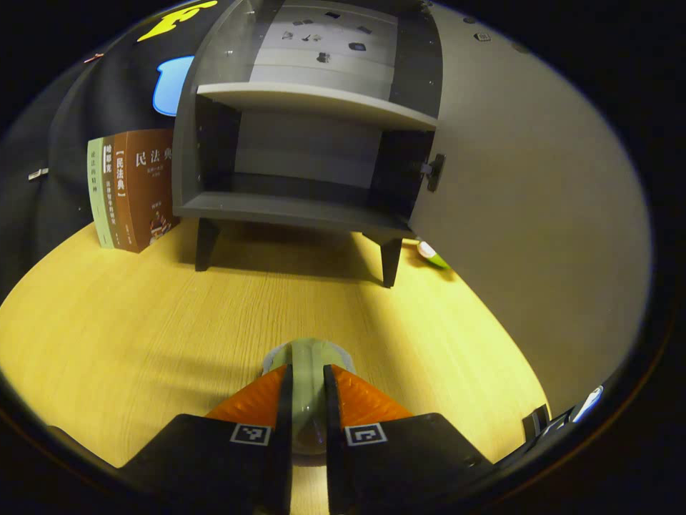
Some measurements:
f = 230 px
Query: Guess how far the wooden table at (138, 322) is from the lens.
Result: The depth is 0.194m.
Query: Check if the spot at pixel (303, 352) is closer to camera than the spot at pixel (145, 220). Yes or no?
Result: Yes
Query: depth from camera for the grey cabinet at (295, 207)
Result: The camera is 0.309m from the grey cabinet at (295, 207).
